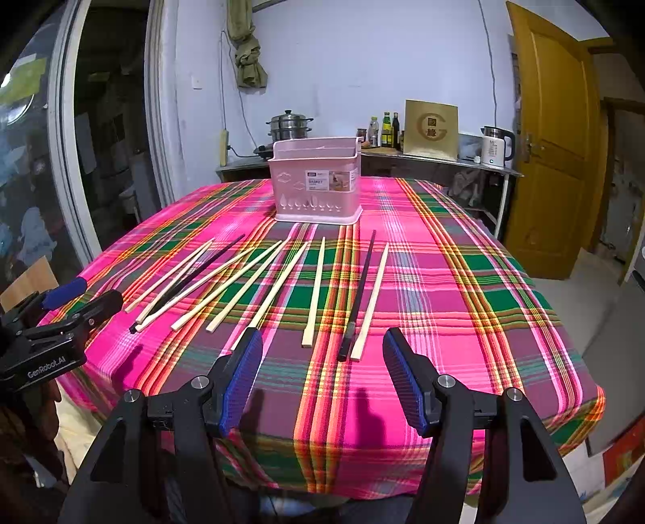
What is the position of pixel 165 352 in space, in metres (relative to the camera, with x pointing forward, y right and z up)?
(0.184, -0.141, -0.074)

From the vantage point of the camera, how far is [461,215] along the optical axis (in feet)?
1.364

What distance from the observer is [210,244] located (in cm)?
36.4

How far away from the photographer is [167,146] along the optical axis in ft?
3.395

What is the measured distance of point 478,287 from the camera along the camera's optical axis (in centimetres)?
23.7

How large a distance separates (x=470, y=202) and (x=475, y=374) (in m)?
1.645

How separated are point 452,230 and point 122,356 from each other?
1.549 feet

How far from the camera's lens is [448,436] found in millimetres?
50

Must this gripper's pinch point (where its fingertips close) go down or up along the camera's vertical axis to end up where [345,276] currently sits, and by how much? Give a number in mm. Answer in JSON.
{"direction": "up", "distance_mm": 30}

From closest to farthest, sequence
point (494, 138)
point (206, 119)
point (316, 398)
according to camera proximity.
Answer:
point (316, 398), point (494, 138), point (206, 119)

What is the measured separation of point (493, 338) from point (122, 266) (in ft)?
1.714

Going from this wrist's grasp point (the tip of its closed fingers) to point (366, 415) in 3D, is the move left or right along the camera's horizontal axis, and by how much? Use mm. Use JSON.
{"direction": "right", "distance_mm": 28}

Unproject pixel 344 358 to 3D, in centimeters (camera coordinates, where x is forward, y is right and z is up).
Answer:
(18.0, 1.8, -6.6)

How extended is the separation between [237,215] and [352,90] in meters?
1.484

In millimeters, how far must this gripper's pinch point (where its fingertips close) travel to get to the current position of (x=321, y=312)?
97

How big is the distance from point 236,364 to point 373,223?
34.6 centimetres

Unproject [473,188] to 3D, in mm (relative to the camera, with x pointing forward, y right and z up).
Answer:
(1368, 1022, 547)

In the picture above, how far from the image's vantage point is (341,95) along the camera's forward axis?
1399mm

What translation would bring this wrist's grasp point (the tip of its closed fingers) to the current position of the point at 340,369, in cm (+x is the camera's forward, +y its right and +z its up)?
(4.2, 1.3, -3.6)

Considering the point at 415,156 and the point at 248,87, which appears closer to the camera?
the point at 415,156

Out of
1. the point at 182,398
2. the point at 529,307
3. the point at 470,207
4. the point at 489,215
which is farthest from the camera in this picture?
the point at 470,207

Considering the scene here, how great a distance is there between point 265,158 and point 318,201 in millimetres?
1199

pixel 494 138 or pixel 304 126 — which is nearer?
pixel 494 138

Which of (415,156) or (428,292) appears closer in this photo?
(428,292)

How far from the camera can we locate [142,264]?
328 mm

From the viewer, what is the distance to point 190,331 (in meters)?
0.207

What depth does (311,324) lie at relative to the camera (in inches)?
8.33
